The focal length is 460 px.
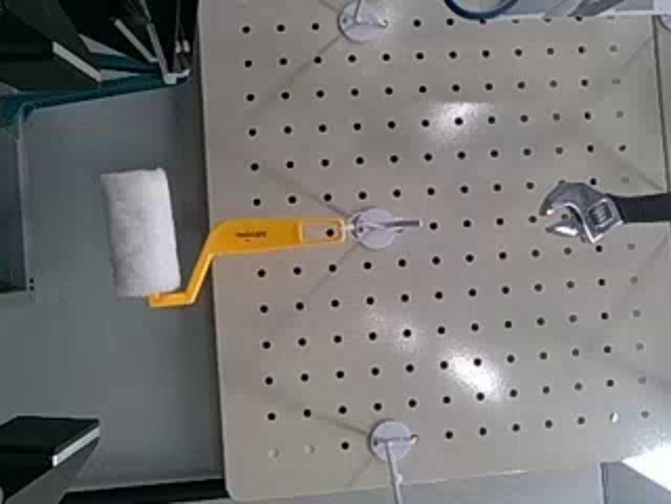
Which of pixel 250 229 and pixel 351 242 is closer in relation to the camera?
pixel 250 229

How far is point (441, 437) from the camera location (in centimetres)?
37.6

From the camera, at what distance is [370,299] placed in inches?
14.83

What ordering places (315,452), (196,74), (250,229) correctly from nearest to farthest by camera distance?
(250,229) → (315,452) → (196,74)

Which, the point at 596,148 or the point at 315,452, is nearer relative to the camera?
the point at 315,452

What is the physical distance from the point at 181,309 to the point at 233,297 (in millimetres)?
57

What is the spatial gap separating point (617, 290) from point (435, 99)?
0.746 ft

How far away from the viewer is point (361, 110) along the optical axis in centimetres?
37.9

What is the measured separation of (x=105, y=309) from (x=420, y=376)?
27.2 cm

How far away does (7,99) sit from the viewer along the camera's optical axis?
0.935ft

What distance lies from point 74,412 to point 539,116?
0.47 metres

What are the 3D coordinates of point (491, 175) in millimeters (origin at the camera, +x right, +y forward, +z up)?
(132, 388, 65)

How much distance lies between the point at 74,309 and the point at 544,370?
1.321ft

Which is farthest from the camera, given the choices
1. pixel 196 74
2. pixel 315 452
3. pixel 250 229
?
pixel 196 74

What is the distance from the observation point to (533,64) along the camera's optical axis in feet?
1.30

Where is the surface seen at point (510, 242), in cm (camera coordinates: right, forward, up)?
(14.7, 38.8, 0.8)

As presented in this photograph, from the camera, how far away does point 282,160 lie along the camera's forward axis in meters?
0.37

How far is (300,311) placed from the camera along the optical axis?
1.210ft

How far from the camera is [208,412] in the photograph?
1.266 feet

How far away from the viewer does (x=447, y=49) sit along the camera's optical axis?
388 mm

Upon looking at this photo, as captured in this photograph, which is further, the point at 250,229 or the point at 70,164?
the point at 70,164

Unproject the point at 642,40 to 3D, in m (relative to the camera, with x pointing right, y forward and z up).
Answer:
(0.270, 0.406, 0.186)

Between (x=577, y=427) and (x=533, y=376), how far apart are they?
0.192 feet
